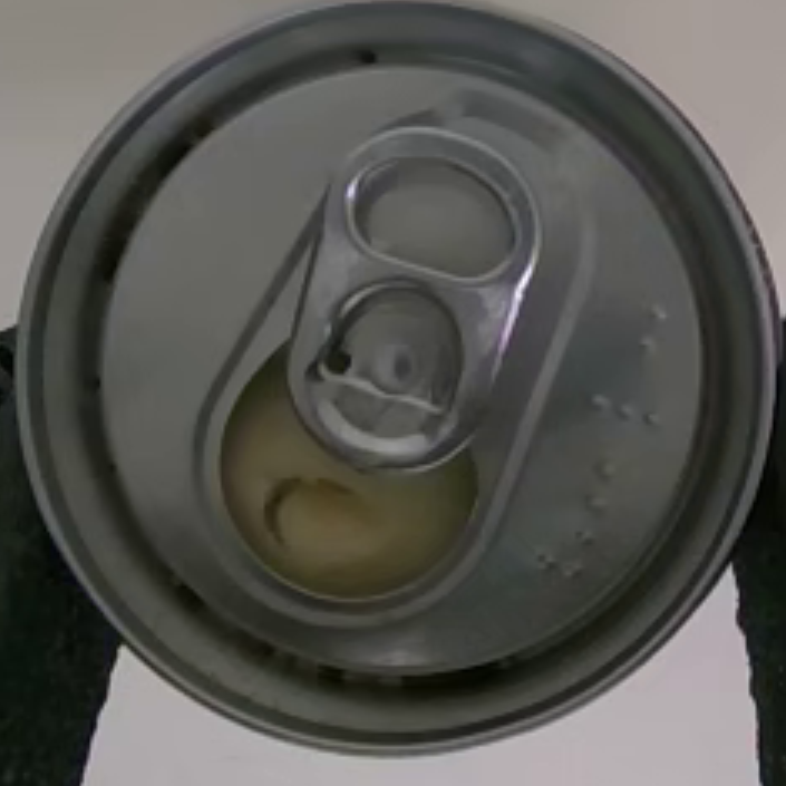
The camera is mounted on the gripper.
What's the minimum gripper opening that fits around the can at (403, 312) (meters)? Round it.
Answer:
0.06 meters
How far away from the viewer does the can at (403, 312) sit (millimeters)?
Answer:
95 millimeters
